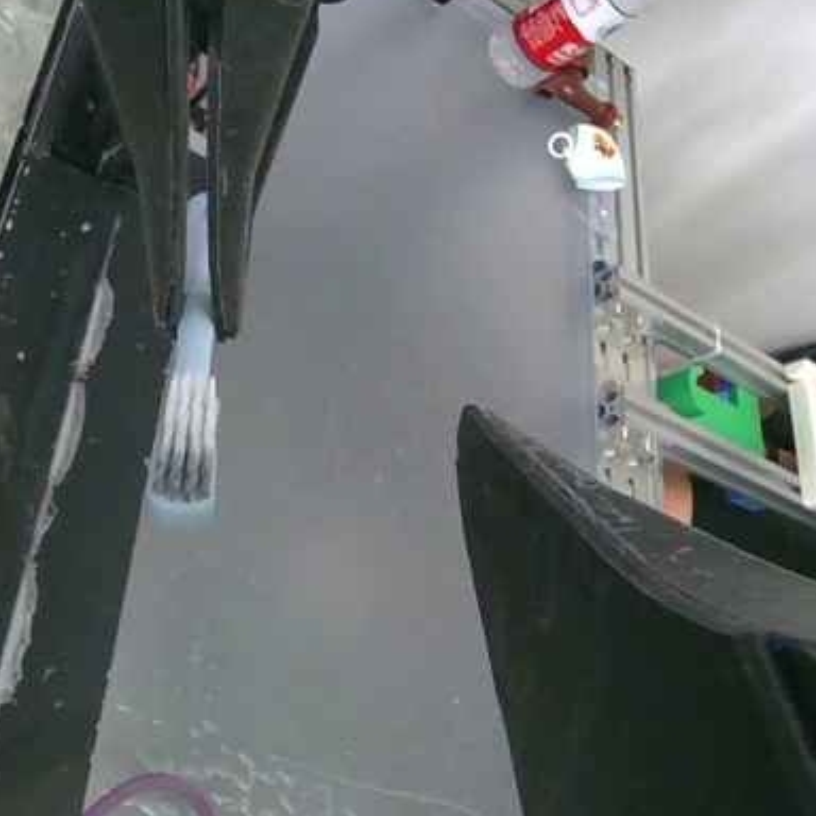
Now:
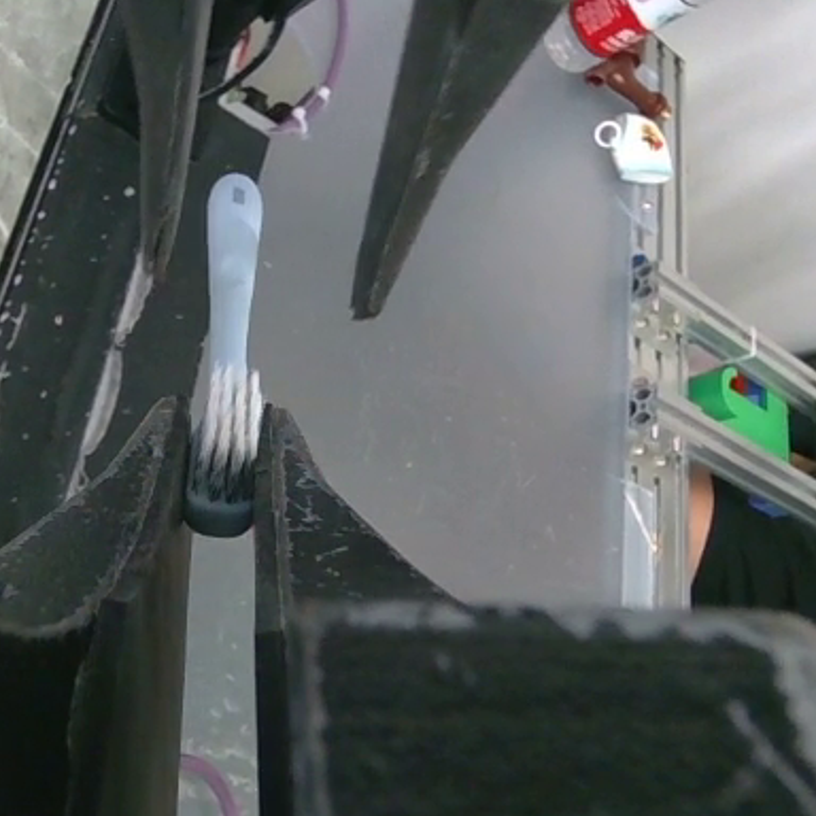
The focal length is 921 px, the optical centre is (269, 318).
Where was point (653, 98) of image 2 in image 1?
[603, 108]
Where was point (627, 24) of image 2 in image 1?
[570, 37]
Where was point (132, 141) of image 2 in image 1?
[88, 177]
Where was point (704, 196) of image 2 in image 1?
[663, 201]
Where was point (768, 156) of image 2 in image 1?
[727, 158]
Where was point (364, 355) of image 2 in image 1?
[326, 374]
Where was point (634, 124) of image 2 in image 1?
[585, 134]
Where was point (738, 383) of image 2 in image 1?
[706, 380]
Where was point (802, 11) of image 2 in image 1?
[746, 16]
